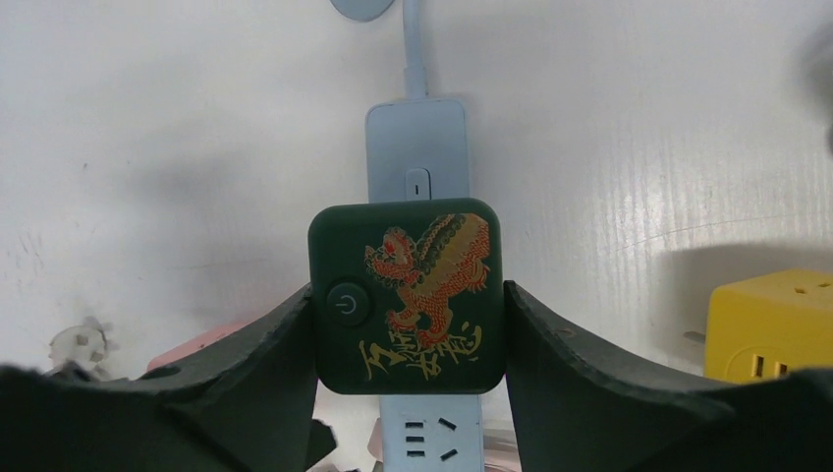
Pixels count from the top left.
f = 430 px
1. Identify the light blue power strip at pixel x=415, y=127 and give its position relative to the camera as x, y, z in millimetres, using the axes x right, y down, z forward.
(-1, -46, 188)
2. Taking the point where the gripper's fingers meet when closed as the origin, give the x, y, z location of the dark green cube adapter in millimetres along the camera axes, x right, y down, z forward.
(-2, -6, -30)
